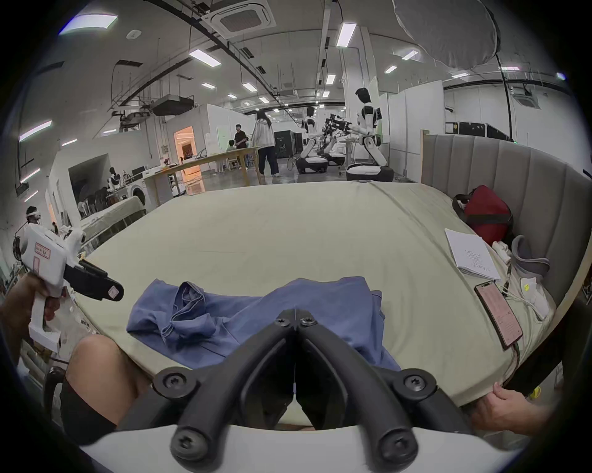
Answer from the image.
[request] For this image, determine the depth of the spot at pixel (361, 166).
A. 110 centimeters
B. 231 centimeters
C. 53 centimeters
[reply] B
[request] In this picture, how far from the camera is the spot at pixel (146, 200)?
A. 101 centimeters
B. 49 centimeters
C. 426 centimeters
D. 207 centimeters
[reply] D
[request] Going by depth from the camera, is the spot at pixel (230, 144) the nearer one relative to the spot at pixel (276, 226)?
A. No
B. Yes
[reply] A
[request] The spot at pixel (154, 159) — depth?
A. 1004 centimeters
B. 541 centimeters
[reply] B
